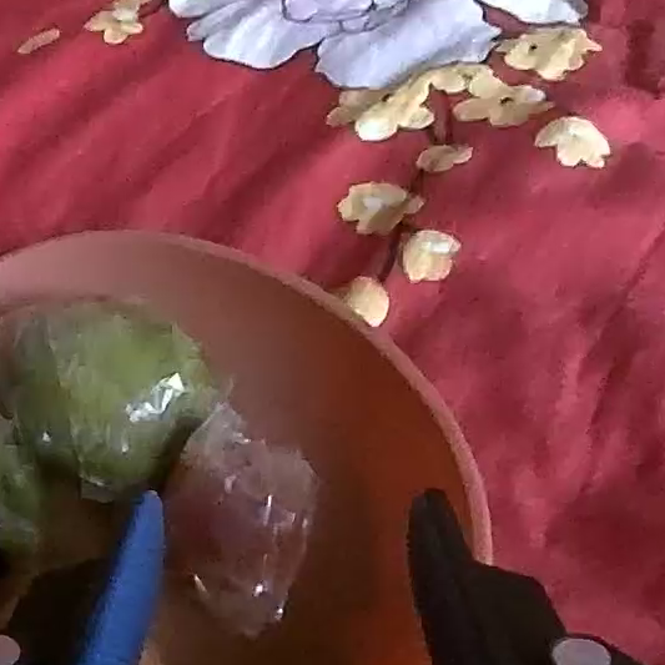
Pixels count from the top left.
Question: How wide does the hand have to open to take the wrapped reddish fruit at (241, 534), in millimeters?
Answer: 29

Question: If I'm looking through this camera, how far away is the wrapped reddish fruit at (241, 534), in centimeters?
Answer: 13.7

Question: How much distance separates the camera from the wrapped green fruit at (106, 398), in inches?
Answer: 5.8

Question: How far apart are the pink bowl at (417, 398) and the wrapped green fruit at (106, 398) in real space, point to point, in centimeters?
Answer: 6.1

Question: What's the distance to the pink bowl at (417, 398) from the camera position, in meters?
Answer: 0.151

